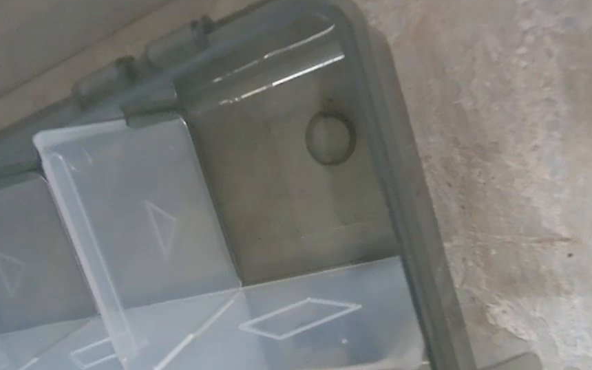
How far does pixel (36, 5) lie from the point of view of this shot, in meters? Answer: The depth is 0.176 m.
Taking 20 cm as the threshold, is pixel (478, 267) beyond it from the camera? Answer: no
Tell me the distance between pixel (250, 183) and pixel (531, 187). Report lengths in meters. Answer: 0.087 m
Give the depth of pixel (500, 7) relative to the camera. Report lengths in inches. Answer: Pixel (500, 7) sits about 4.6 in away.
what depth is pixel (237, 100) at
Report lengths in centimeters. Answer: The depth is 15.2 cm.
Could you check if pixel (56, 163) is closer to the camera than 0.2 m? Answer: yes
